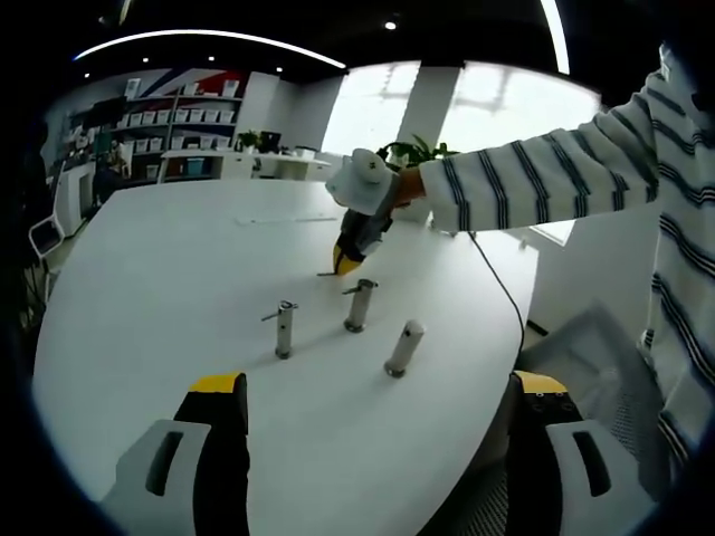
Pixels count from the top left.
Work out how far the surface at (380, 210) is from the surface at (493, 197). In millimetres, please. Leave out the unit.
131

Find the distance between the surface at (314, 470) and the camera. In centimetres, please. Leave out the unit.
12.6

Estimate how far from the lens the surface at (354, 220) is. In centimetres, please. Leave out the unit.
33.1

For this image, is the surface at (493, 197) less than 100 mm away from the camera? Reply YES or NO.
NO.

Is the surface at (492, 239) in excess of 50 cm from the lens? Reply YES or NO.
YES.

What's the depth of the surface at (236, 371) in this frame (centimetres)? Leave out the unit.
18.0

